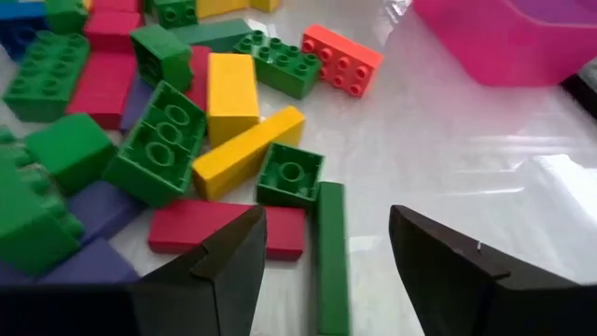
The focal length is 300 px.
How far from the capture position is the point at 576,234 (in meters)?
0.20

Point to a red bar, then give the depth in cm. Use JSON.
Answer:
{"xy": [188, 224], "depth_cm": 14.8}

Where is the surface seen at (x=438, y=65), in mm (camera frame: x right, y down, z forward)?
(144, -103, 303)

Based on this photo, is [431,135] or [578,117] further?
[578,117]

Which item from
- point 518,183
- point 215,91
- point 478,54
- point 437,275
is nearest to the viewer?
point 437,275

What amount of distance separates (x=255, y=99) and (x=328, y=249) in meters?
0.10

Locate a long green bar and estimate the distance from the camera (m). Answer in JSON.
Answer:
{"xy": [329, 257], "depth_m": 0.145}

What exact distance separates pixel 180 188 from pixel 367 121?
5.93 inches

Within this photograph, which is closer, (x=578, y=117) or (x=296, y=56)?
(x=296, y=56)

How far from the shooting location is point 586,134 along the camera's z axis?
0.899ft

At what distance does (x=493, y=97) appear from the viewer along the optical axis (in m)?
0.29

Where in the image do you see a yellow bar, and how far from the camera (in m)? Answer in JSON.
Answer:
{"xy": [247, 149], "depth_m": 0.169}

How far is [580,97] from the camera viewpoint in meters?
0.30

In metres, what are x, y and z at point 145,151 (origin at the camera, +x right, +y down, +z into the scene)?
(-0.069, -0.007, 0.139)

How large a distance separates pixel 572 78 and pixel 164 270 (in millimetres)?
418

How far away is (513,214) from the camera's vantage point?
0.20 meters

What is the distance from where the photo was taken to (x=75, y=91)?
0.609ft

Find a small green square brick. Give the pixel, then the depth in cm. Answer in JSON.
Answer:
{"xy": [291, 174], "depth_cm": 17.5}

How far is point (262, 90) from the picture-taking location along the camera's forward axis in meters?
0.24

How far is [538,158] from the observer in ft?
0.80

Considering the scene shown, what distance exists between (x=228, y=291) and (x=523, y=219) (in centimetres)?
22.0
